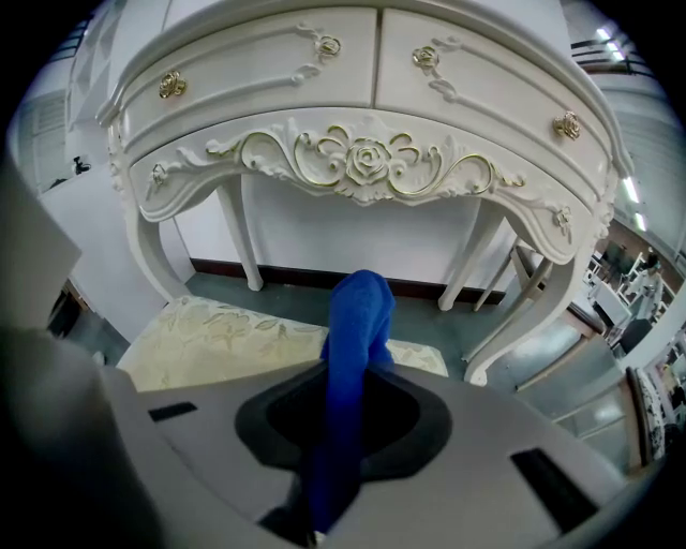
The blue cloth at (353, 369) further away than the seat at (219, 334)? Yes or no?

No

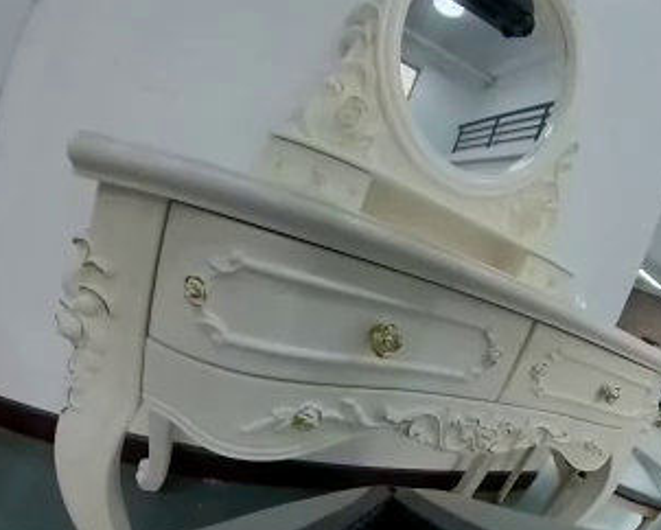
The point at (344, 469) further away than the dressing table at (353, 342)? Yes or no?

Yes

